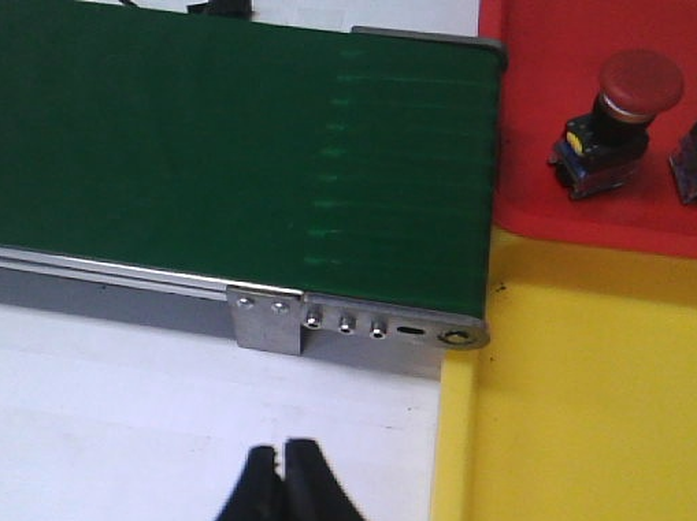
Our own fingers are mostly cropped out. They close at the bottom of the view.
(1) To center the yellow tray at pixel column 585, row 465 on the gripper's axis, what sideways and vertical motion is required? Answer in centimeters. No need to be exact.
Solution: 14 centimeters right and 11 centimeters down
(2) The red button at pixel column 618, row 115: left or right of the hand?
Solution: Right
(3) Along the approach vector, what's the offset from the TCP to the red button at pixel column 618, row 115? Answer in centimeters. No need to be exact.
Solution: 23 centimeters
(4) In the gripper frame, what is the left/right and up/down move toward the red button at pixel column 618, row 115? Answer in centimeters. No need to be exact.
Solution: 15 centimeters right and 5 centimeters up
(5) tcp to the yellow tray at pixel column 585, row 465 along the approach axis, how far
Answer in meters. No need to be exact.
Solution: 0.18 meters
